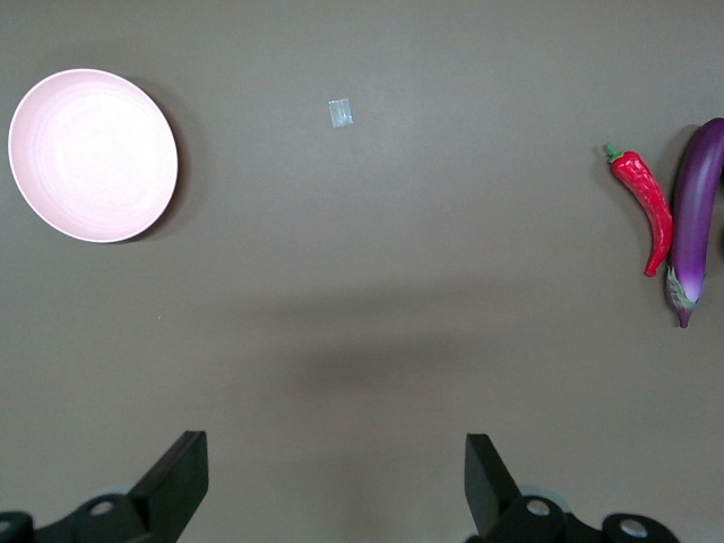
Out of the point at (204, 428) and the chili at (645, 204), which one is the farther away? The point at (204, 428)
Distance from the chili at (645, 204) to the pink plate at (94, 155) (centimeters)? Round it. 67 cm
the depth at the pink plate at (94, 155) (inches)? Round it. 21 in
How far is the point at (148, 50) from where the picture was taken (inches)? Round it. 20 in
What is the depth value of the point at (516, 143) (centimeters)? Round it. 52 cm
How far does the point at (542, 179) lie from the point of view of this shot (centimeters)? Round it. 53 cm
